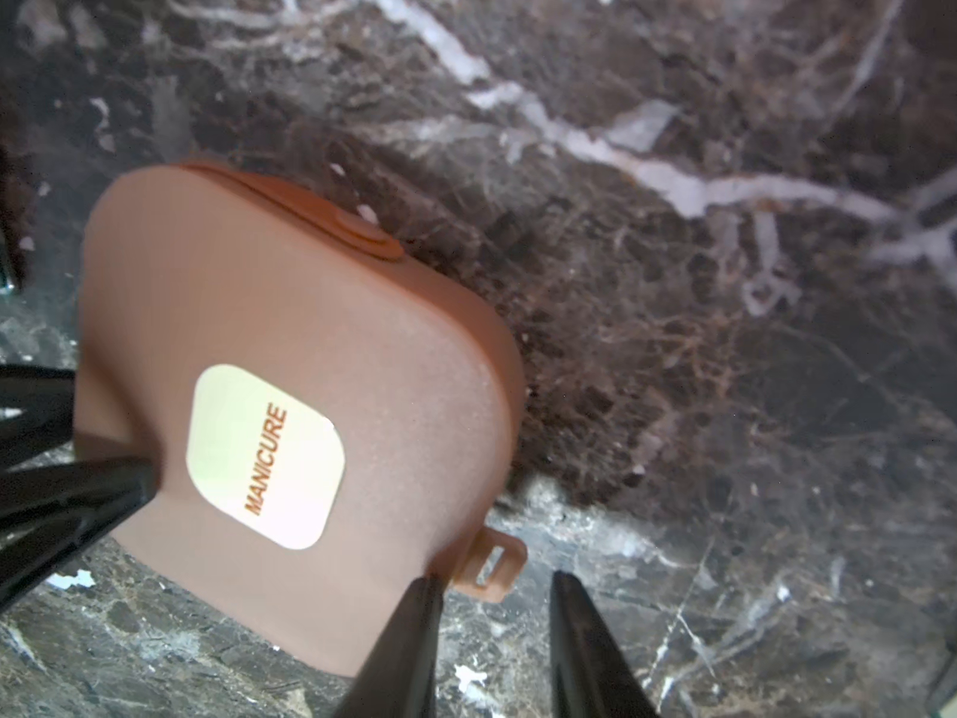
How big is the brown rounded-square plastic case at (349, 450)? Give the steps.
Actual size ≈ 12.1 cm
Edge pixels: (81, 286), (525, 557)
Size in the image = √((525 − 81)² + (557 − 286)²) = 520 px
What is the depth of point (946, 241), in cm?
8.0
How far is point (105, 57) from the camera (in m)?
0.10
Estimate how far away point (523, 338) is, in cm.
10.3
